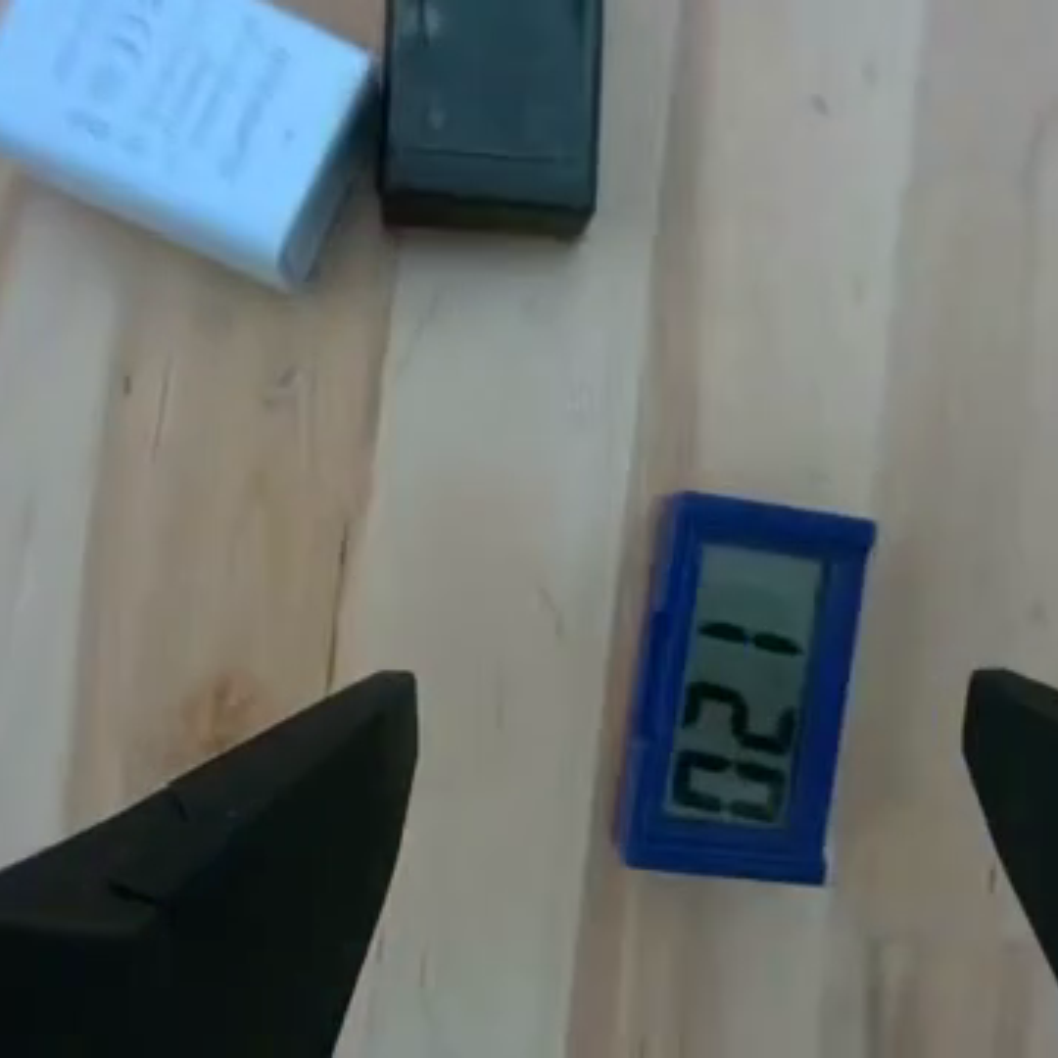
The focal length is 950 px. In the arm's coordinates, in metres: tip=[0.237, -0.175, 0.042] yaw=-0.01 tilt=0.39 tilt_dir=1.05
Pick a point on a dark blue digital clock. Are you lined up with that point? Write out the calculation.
Dark blue digital clock: pixel (756, 598)
Spot straight below the gripper: (609, 647)
Gap right in the image ≈ 0.021 m
Gap up in the image ≈ 0.009 m
Image right, in the arm's axes = (cos(yaw), sin(yaw)) = (cos(-0.01), sin(-0.01)) = (1.000, -0.010)
Image up, in the arm's axes = (-sin(yaw), cos(yaw)) = (0.010, 1.000)
Move = gap right * image right + gap up * image up = 0.021 * (1.000, -0.010) + 0.009 * (0.010, 1.000) = (0.021, 0.009) m
New position = tip + move = (0.237, -0.175) + (0.021, 0.009) = (0.258, -0.166) m
Distance to move = sqrt(0.021^2 + 0.009^2) = 0.023 m
Lined up (within 0.02 m)? 0.023 >= 0.02, so no
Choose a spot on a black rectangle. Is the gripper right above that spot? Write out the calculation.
Black rectangle: pixel (495, 60)
Spot straight below the gripper: (609, 647)
Gap right in the image ≈ -0.020 m
Gap up in the image ≈ 0.090 m
Image right, in the arm's axes = (cos(yaw), sin(yaw)) = (cos(-0.01), sin(-0.01)) = (1.000, -0.010)
Image up, in the arm's axes = (-sin(yaw), cos(yaw)) = (0.010, 1.000)
Move = gap right * image right + gap up * image up = -0.020 * (1.000, -0.010) + 0.090 * (0.010, 1.000) = (-0.019, 0.090) m
New position = tip + move = (0.237, -0.175) + (-0.019, 0.090) = (0.218, -0.085) m
Distance to move = sqrt((-0.019)^2 + 0.090^2) = 0.092 m
Lined up (within 0.02 m)? 0.092 >= 0.02, so no
